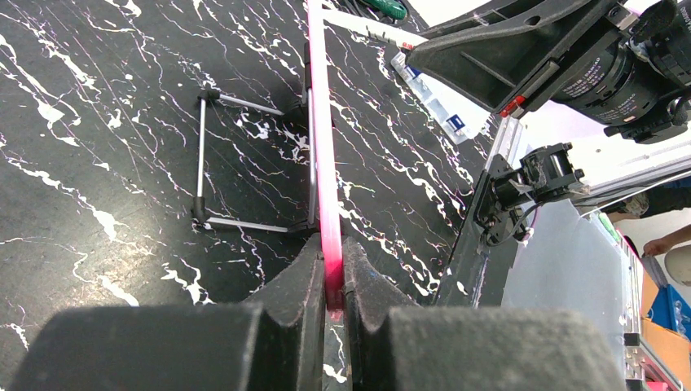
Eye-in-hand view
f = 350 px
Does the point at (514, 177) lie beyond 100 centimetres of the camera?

no

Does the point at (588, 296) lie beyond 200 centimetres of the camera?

no

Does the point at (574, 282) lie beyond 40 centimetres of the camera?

yes

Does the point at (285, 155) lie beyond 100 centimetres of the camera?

no

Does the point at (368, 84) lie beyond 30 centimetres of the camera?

yes

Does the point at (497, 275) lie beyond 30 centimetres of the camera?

yes

